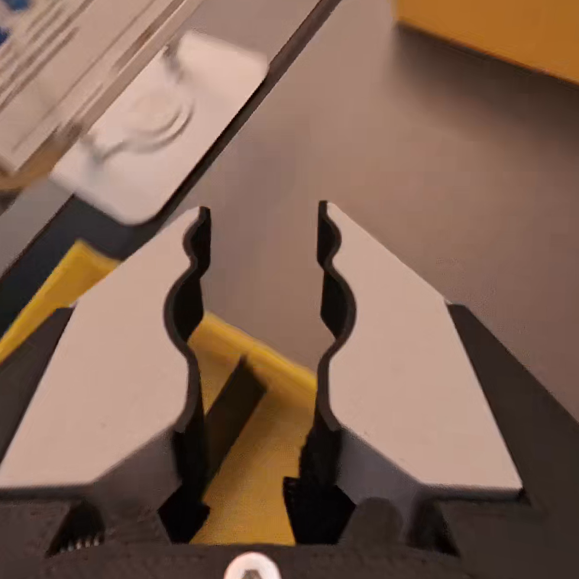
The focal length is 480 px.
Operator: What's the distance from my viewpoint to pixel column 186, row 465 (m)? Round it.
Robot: Roughly 0.08 m.
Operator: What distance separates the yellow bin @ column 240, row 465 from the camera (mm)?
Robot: Roughly 352 mm.
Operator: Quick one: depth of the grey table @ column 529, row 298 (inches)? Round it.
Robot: Roughly 14 in.
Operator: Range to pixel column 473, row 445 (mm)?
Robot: Roughly 71 mm.
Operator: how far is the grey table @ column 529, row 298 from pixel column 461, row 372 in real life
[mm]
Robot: Roughly 306 mm.
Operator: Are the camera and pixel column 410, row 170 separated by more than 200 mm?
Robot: Yes.
